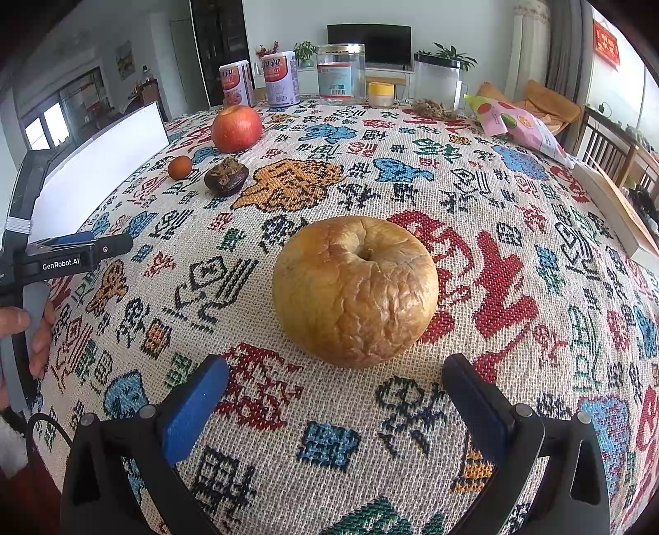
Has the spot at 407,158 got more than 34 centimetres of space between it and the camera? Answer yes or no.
No
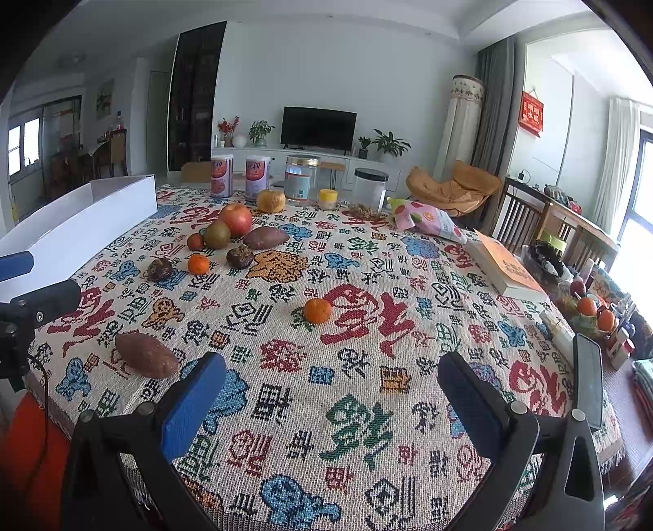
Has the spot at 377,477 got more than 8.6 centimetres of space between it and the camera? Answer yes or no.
Yes
